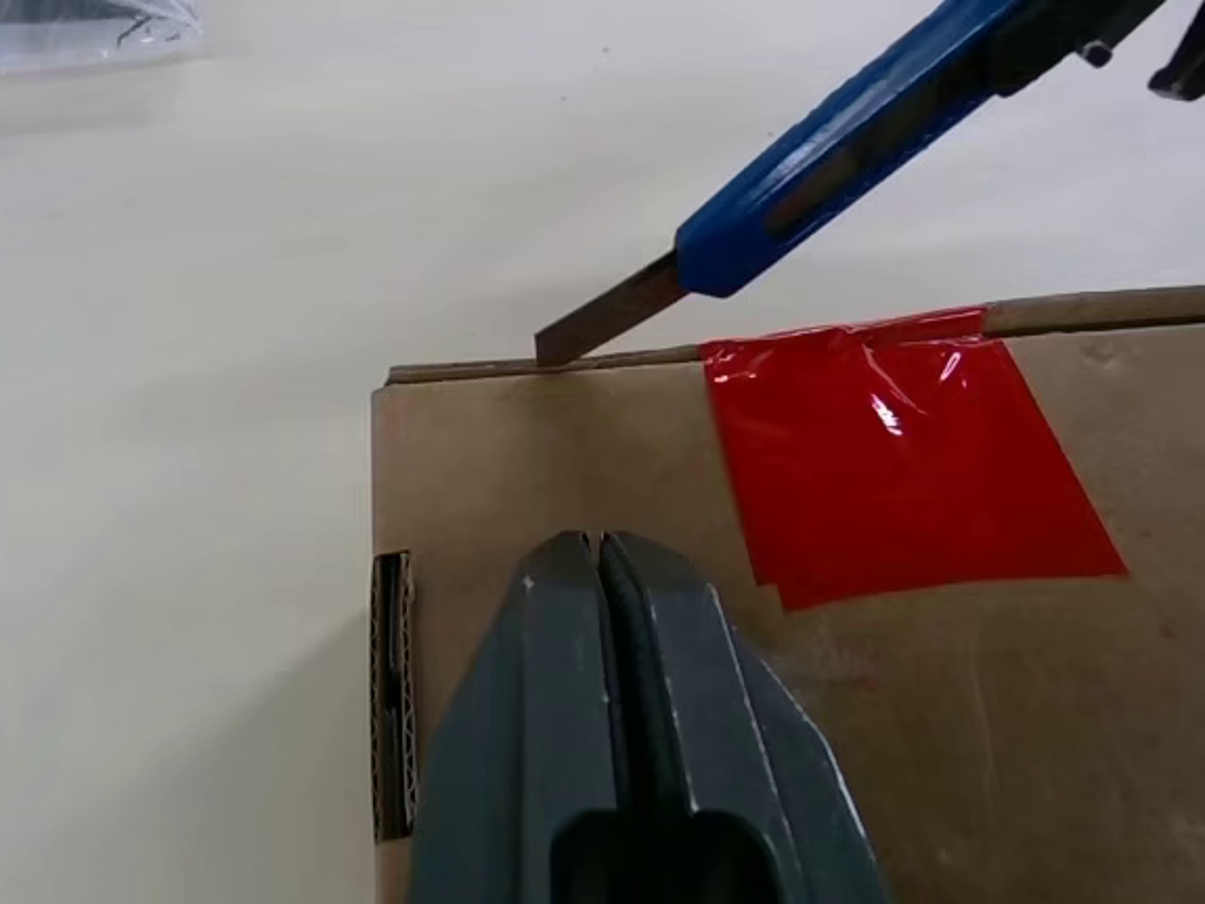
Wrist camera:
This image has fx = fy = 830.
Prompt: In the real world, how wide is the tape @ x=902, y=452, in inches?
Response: About 1.8 inches across.

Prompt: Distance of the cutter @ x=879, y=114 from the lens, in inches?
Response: 4.0 inches or so.

